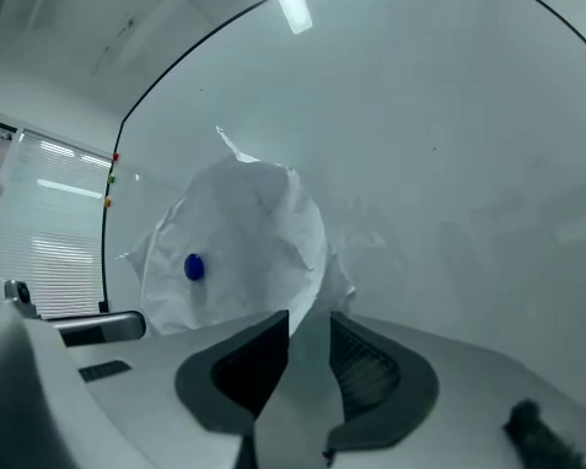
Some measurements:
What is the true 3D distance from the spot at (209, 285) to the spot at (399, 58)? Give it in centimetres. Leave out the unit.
31.4

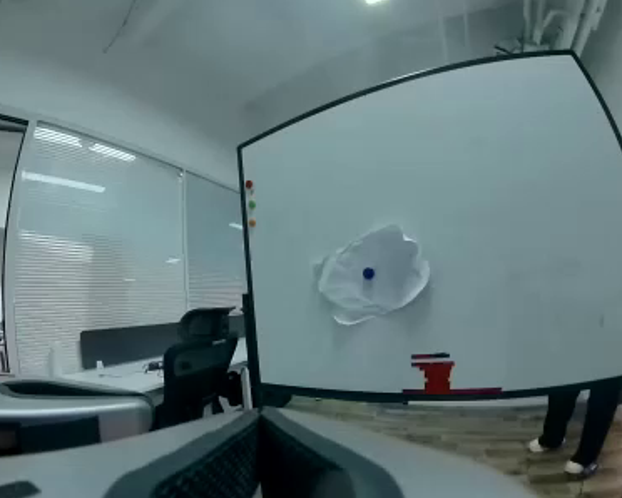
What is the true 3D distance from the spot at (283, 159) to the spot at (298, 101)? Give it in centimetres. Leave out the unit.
254.8

